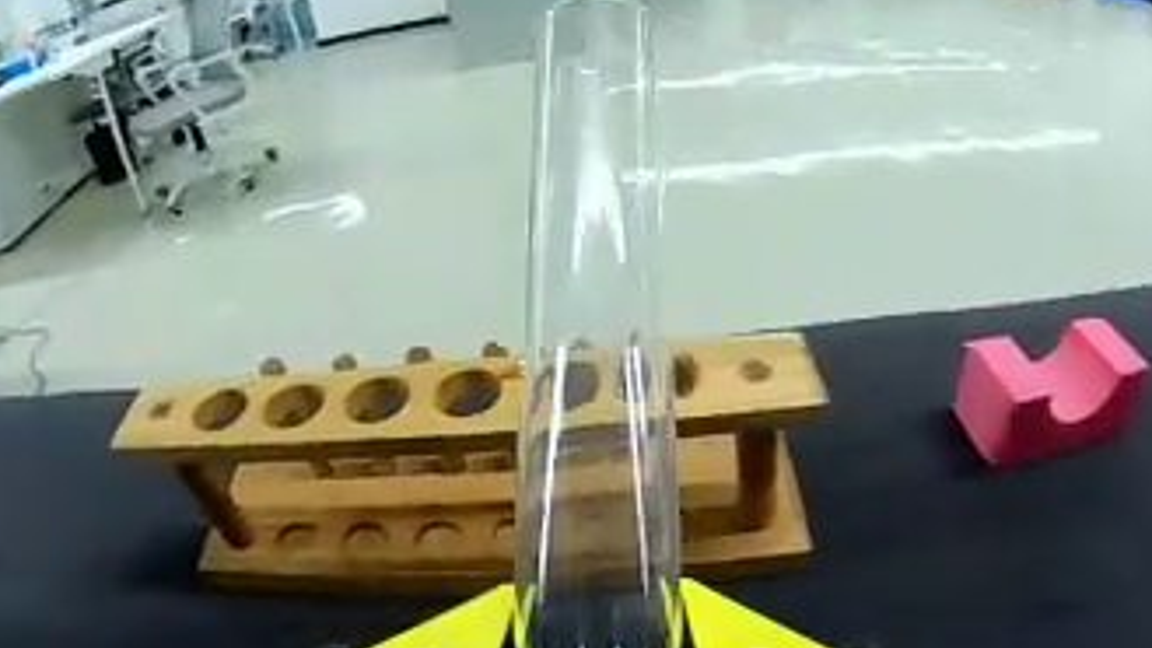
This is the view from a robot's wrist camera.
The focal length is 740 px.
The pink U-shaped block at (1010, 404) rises 0.040 meters from the table.
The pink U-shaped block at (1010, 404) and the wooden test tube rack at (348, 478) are 0.268 meters apart.
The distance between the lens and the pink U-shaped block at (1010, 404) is 0.263 meters.
